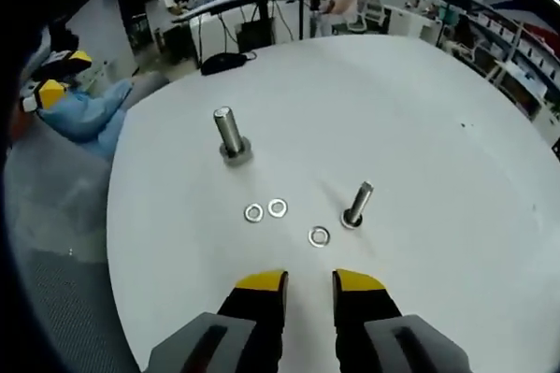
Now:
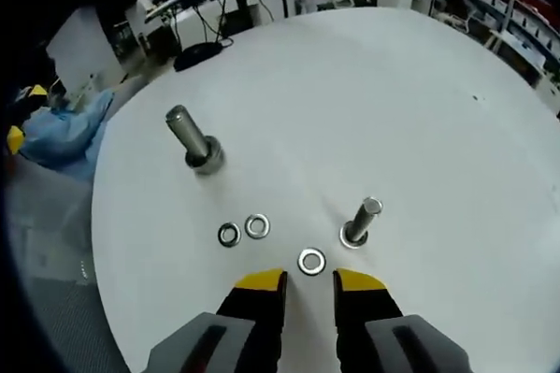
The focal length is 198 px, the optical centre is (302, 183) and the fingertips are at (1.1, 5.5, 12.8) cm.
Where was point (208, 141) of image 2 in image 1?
[242, 139]
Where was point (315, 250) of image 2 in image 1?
[321, 228]
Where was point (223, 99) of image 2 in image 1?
[250, 107]
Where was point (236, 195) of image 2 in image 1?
[262, 184]
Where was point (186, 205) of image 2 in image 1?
[215, 188]
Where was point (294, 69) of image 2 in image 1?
[313, 89]
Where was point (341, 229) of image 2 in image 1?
[342, 215]
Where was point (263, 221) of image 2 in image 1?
[282, 204]
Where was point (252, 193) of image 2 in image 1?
[275, 183]
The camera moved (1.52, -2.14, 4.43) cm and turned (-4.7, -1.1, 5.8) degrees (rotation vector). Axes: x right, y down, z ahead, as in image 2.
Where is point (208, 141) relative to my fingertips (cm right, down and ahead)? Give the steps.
Same point in image 1: (242, 139)
Lens distortion: too large to triangulate
Depth ≈ 16.0 cm
Right of the camera ≈ -8.4 cm
Down from the camera ≈ -3.7 cm
From the fingertips = (right, down, depth) - fingertips = (-8.4, -3.7, 16.0) - (1.1, 5.5, 12.8) = (-9.5, -9.2, 3.2) cm
Between the fingers? no
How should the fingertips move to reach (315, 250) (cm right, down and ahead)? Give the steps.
Same point in image 1: (321, 228)
Lens distortion: small
Corrected for the turn = (321, 228) rotated by (4.7, 1.1, -5.8) degrees = (328, 209)
Shift in y = 209 - 250 = -41 px
Pixels from centre = 209 - 183 = 26 px
Depth = (focal length * move down - pixels from centre * move ahead) / shift = (198 * (-2.14) - 26 * 4.43) / (-41) = (-423.72 - 115.18) / (-41) = -538.9 / (-41) = 13.1 cm
Right of the camera ≈ 0.9 cm
Down from the camera ≈ 4.6 cm
From the fingertips = (right, down, depth) - fingertips = (0.9, 4.6, 13.1) - (1.1, 5.5, 12.8) = (-0.2, -0.9, 0.3) cm
Between the fingers? yes
